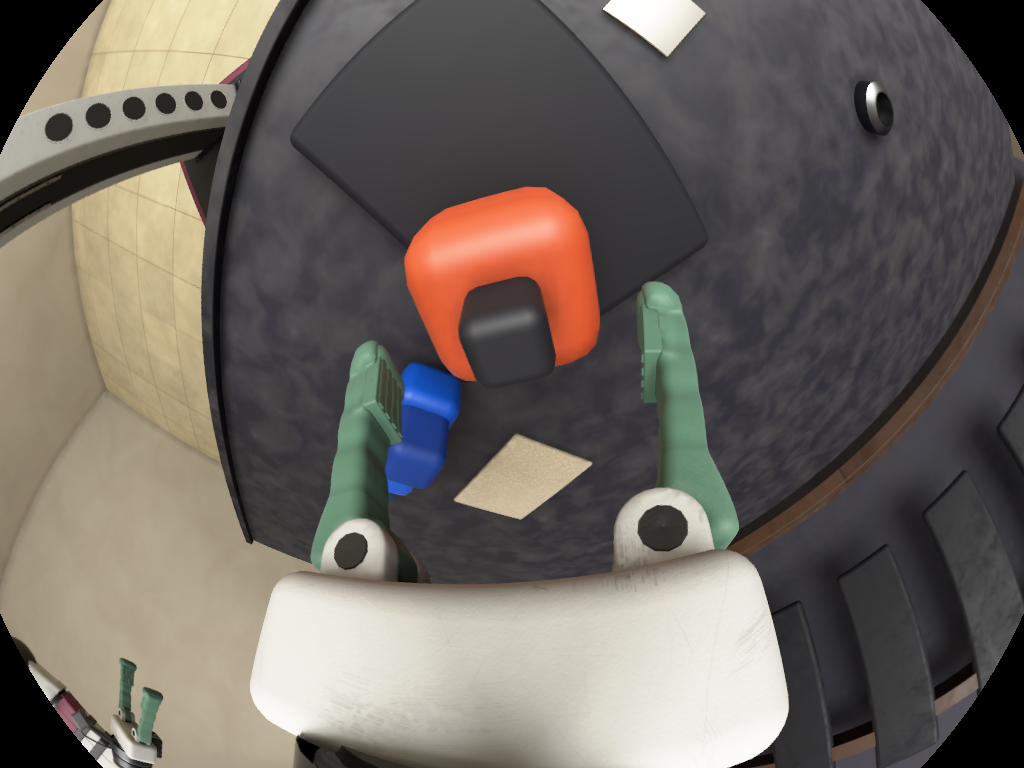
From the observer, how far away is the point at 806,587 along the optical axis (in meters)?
0.49

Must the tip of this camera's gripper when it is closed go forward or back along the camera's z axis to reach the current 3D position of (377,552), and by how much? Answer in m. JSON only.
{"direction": "back", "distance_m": 0.073}

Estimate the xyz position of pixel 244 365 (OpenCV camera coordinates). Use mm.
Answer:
(-290, -20, 286)

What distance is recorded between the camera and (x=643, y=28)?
0.389 feet

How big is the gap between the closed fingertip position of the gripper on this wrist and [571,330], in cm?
3.6

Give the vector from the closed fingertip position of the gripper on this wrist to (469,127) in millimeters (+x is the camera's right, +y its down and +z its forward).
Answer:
(-24, -132, 23)

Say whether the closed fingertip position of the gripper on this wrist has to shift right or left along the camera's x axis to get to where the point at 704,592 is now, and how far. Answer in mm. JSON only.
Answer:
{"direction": "right", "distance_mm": 25}

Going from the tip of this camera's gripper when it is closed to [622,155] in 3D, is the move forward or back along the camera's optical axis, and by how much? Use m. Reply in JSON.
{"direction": "forward", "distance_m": 0.034}

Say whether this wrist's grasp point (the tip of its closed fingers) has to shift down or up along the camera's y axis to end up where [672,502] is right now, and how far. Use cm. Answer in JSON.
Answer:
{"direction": "down", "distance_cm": 4.0}

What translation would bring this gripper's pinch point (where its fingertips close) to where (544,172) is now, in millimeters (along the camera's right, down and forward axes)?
(20, -110, 43)

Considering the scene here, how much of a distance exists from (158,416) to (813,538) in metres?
3.29

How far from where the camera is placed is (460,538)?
52.9cm

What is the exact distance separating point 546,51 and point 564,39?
0.01 metres

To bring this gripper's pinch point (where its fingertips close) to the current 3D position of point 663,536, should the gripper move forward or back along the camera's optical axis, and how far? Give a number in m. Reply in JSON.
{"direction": "back", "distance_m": 0.084}

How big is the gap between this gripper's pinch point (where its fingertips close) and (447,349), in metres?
0.04

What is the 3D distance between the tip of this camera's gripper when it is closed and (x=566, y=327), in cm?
3.3

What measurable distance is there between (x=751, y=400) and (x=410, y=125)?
43.4 centimetres

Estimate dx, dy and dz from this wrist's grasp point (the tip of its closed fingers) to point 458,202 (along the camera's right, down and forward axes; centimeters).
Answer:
(-3.3, -9.5, 5.4)

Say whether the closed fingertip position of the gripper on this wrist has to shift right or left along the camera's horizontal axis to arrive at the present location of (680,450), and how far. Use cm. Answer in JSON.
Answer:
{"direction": "right", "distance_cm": 3.7}

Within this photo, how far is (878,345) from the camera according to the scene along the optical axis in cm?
28.4
